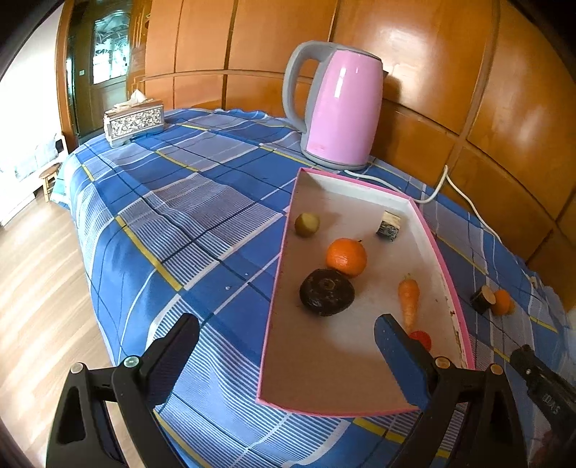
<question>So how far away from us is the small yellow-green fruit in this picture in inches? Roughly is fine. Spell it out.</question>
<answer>Nine inches</answer>
